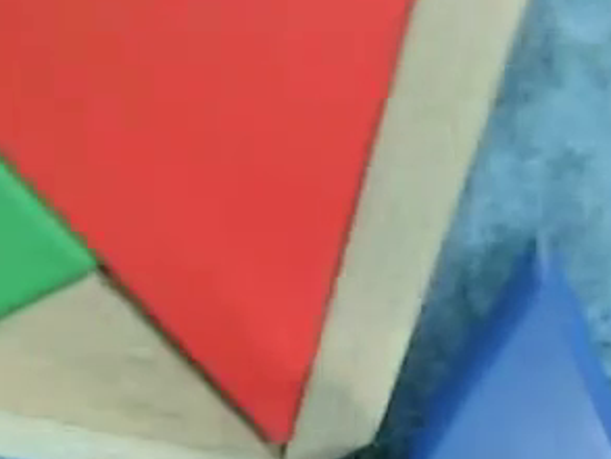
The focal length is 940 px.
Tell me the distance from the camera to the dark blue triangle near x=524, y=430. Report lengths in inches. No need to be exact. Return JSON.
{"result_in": 4}
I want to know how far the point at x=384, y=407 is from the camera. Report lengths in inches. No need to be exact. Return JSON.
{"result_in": 4}
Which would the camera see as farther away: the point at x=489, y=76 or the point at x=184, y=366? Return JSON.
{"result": "point at x=184, y=366"}
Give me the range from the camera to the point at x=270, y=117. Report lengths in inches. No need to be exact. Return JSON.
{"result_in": 4}
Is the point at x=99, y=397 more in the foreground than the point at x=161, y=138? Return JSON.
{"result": false}
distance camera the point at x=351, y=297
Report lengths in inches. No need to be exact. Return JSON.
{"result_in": 4}
